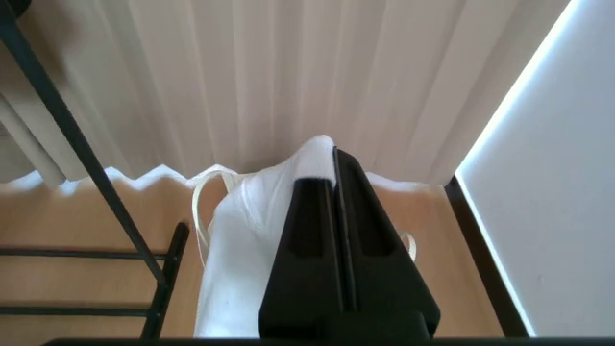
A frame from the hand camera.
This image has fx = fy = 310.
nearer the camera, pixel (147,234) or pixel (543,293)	Pixel (543,293)
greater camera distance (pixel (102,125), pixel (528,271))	Pixel (102,125)
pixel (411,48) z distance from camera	82.1 cm
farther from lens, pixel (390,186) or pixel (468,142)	Pixel (390,186)
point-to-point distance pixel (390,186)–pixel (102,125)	102.0 cm
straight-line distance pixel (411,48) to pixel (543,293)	70.3 cm
